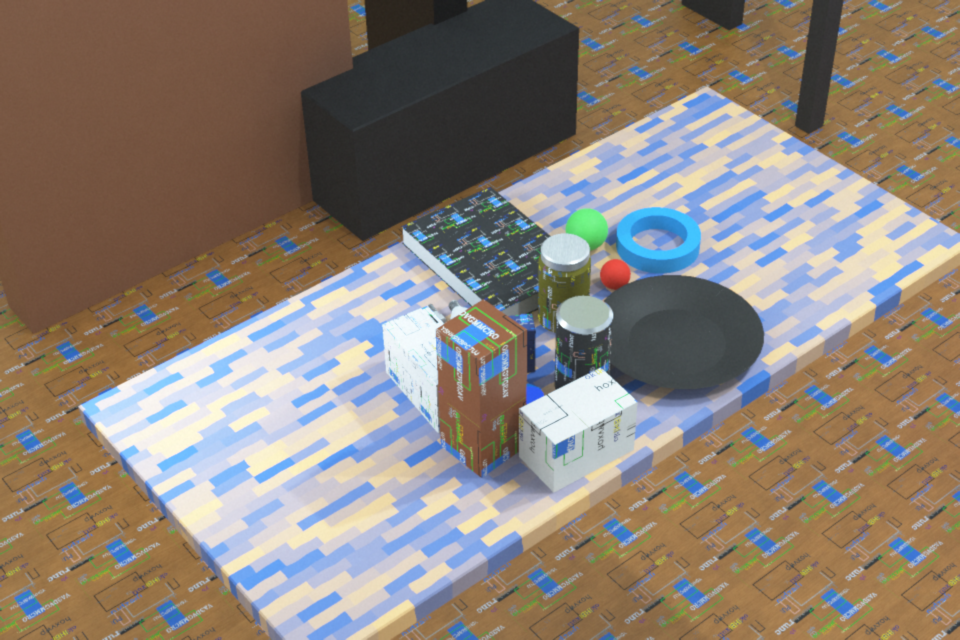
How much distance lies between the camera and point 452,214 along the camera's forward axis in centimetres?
204.8

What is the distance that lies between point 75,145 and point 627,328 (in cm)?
163.7

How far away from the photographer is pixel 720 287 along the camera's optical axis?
1936 millimetres

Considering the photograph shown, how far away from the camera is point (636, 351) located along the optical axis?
6.160ft

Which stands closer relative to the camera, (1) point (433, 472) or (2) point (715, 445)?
(1) point (433, 472)

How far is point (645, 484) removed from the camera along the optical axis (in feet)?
9.731

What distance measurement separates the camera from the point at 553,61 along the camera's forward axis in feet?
11.959

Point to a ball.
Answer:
(615, 274)

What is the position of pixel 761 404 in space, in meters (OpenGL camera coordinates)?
(0.581, -0.174, -3.125)

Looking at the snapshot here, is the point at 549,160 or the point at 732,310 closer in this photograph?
the point at 732,310

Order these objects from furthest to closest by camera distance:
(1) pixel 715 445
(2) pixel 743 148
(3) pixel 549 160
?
1. (3) pixel 549 160
2. (1) pixel 715 445
3. (2) pixel 743 148

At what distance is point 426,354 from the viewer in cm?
176.7

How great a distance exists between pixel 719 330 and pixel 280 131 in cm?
180.2

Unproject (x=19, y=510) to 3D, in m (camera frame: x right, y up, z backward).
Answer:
(-0.895, -0.370, -2.942)

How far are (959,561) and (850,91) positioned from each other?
1.574 m

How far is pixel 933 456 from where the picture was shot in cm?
300.9

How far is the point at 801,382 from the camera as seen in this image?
10.404 feet

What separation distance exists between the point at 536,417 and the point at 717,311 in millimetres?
355
